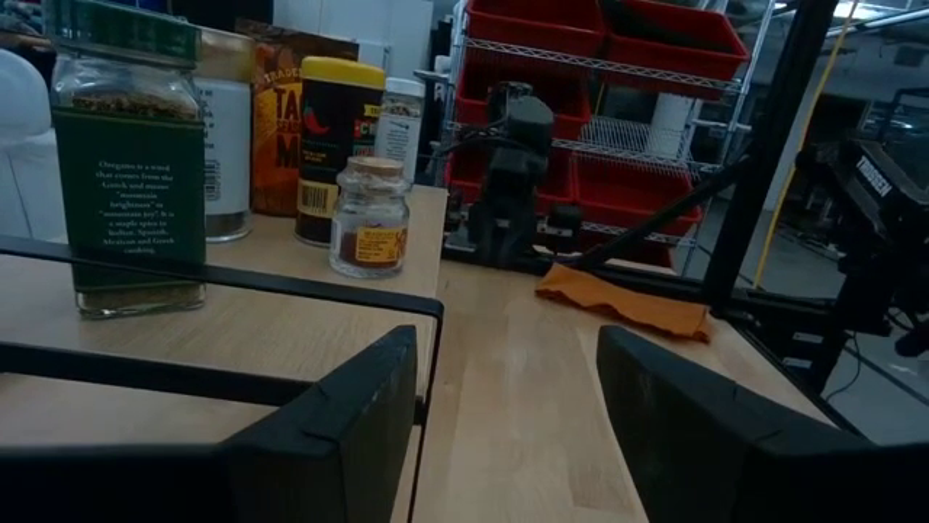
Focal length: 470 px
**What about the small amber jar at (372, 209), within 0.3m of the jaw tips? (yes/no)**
Yes.

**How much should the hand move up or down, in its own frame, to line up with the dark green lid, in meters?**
Up by 0.077m.

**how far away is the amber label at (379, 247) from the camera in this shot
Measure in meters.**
0.248m.

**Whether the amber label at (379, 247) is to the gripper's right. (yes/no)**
No.

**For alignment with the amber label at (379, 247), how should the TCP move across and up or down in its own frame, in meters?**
Left by 0.057m / down by 0.020m.

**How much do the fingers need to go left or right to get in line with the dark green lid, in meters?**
Left by 0.133m.

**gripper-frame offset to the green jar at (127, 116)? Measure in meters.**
Left by 0.127m / up by 0.049m / forward by 0.070m.

